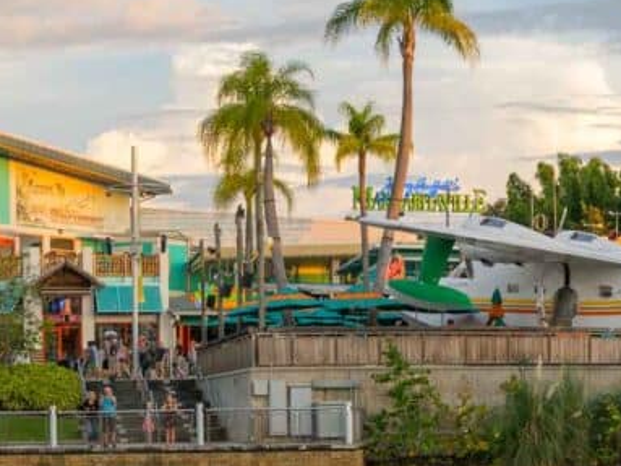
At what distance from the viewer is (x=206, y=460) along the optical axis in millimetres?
38176

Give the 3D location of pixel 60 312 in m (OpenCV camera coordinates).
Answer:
(-10.51, 3.35, 67.72)

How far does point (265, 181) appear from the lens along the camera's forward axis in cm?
5601

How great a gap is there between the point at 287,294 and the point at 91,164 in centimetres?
2576

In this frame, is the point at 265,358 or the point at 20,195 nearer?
the point at 265,358

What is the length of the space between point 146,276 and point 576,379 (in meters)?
33.6

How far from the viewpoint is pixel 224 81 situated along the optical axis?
55685mm

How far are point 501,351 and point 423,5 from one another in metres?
16.2

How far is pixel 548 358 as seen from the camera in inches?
1651

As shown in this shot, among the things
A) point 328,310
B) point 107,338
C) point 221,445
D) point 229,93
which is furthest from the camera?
point 107,338

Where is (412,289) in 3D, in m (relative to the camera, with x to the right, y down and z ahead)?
(2.93, 1.63, 46.54)

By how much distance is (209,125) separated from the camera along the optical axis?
2218 inches

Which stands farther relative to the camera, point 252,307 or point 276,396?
point 252,307

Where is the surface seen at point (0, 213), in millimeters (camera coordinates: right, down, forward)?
(-13415, -842, 69582)

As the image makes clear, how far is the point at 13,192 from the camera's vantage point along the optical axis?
7072 cm

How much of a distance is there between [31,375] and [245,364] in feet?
33.2

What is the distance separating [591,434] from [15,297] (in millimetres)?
21783

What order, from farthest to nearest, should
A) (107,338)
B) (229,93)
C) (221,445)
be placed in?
(107,338) > (229,93) > (221,445)

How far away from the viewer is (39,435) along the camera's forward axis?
127 ft

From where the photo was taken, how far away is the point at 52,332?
64.8m

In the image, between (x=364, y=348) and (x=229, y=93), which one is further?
(x=229, y=93)

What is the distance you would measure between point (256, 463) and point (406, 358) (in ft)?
17.9

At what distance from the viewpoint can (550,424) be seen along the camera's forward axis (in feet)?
130
